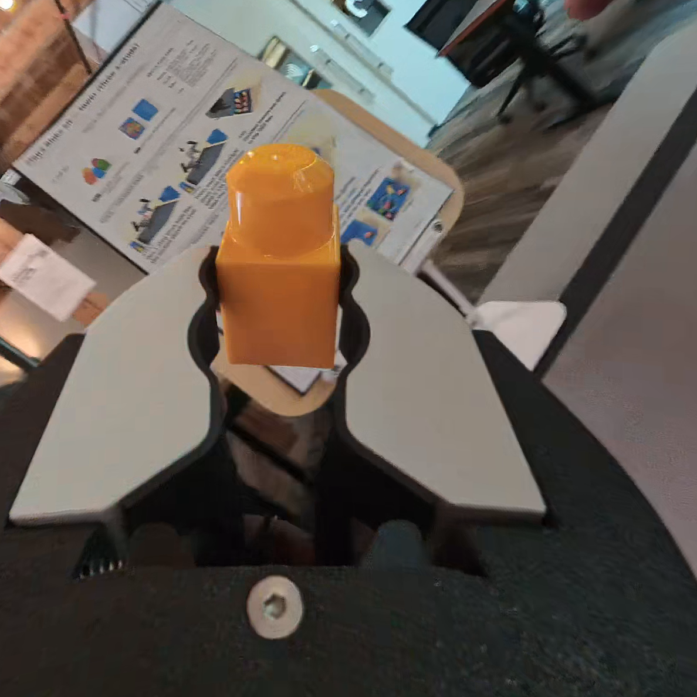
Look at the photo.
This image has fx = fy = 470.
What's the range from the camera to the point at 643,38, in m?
approx. 2.489 meters
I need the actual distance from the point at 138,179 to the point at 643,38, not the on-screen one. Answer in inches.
approx. 118.6 inches
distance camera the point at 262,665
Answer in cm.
approx. 5.0 centimeters
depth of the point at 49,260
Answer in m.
approx. 2.306 meters
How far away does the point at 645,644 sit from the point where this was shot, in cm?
approx. 6.1 centimeters
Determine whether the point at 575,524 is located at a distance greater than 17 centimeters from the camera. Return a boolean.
false
